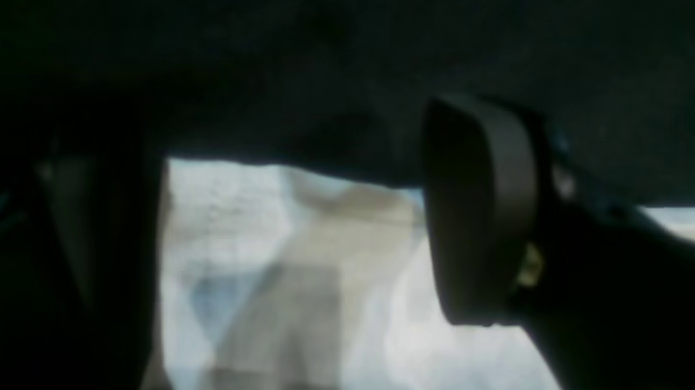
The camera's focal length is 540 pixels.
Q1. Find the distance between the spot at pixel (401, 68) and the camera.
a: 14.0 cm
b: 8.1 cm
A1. a: 14.0 cm

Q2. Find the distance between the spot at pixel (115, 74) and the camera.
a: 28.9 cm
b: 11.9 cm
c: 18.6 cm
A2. b: 11.9 cm

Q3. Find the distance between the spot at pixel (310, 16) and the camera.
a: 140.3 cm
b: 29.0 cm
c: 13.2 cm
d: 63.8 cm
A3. c: 13.2 cm

